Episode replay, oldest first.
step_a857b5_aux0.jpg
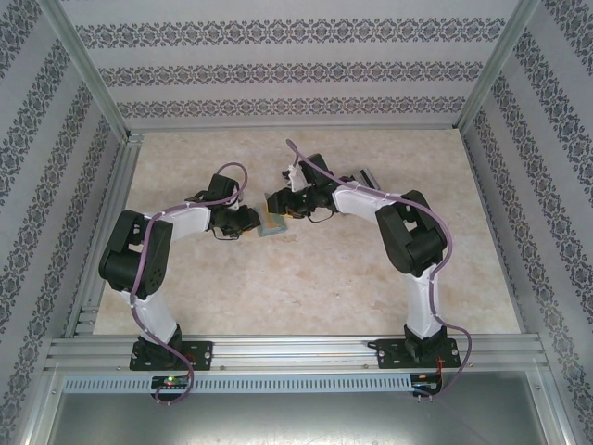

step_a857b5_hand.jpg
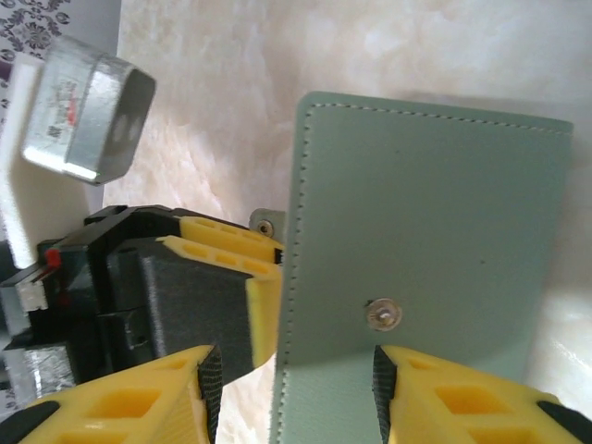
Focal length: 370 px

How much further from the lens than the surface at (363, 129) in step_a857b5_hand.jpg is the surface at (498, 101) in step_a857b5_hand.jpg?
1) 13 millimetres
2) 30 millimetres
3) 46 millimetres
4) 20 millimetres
2) 30 millimetres

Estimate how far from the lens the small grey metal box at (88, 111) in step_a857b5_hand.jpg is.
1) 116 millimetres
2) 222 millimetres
1) 116 millimetres

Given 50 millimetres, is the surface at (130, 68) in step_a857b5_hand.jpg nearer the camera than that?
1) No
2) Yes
1) No

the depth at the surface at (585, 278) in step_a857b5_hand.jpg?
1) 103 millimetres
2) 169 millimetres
1) 103 millimetres

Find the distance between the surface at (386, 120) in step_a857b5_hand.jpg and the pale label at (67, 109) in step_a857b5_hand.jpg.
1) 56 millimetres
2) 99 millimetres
2) 99 millimetres

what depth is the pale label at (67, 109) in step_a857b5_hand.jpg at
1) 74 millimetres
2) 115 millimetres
2) 115 millimetres

